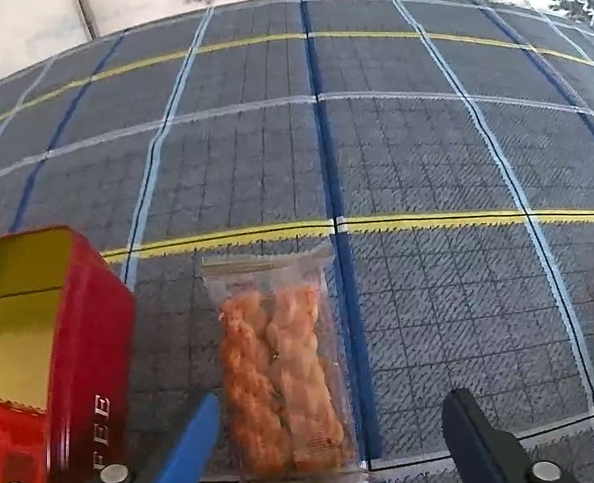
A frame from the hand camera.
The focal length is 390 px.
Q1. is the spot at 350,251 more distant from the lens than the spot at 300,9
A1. no

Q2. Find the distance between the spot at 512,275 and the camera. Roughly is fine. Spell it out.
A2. sixteen centimetres

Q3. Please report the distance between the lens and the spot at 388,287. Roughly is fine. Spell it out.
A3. sixteen centimetres

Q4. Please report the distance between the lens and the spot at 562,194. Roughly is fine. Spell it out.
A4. nineteen centimetres

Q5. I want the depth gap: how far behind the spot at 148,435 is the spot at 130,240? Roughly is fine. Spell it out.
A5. six centimetres

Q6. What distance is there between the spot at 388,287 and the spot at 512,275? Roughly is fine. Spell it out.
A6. six centimetres

